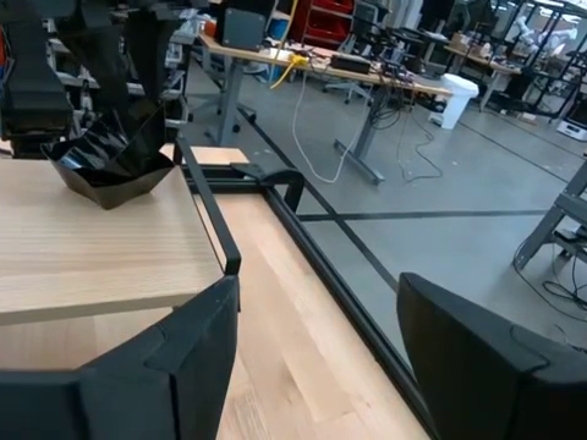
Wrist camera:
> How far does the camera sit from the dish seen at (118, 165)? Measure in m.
0.332
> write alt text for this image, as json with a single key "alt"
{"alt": "robot wrist camera view of a black angular bowl on a wooden surface, with a cluttered workshop behind"}
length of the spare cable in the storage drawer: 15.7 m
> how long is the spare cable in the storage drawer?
15.7 m
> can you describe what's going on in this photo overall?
it's a view from a robot's wrist in a busy workshop or lab, with dark gripper fingers in the foreground. a glossy black angular bowl-like thing sits on a light wooden surface next to a black frame. behind it there are desks covered in gear, loose cables and a grey floor.
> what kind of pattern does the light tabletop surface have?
wood grain
